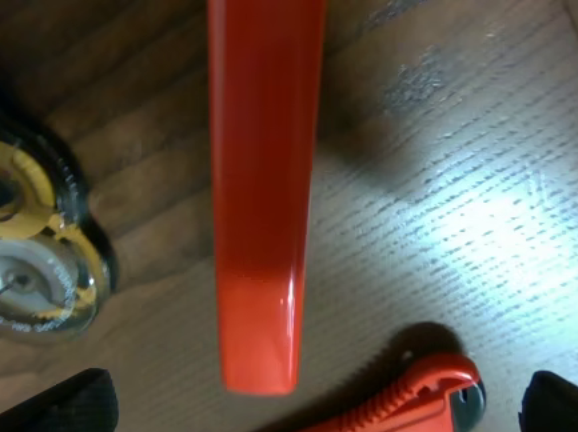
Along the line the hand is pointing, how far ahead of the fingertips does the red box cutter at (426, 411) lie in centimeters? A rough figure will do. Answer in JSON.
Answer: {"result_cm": 4}
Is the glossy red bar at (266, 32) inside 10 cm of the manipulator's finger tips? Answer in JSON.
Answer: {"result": true}
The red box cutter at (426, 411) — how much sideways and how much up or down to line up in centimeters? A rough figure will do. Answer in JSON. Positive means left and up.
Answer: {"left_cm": -4, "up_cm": -5}
